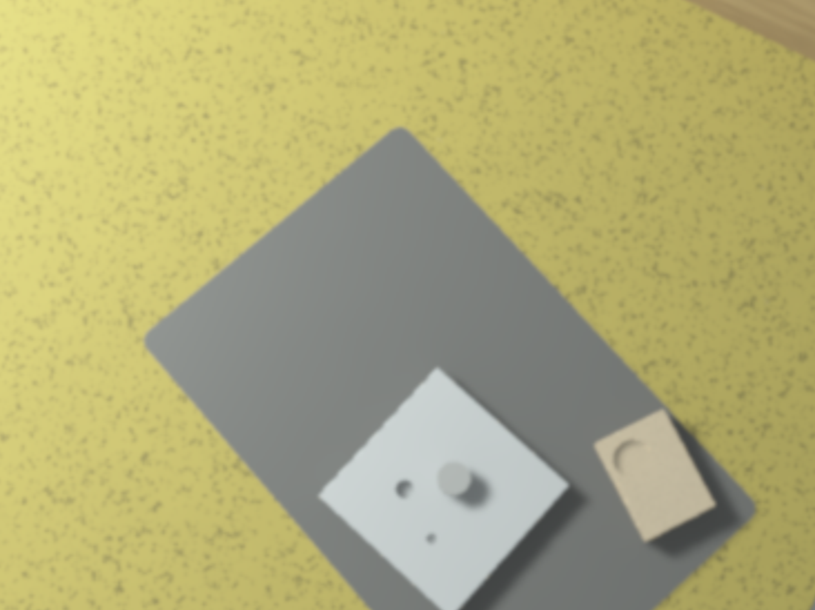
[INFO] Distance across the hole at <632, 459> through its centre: 1.3 inches
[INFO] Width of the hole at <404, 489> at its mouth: 0.6 inches
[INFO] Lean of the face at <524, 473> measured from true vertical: 90°
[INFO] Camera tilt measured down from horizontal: 75°
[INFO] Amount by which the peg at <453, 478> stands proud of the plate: 0.5 inches
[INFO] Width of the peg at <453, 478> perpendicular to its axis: 1.1 inches
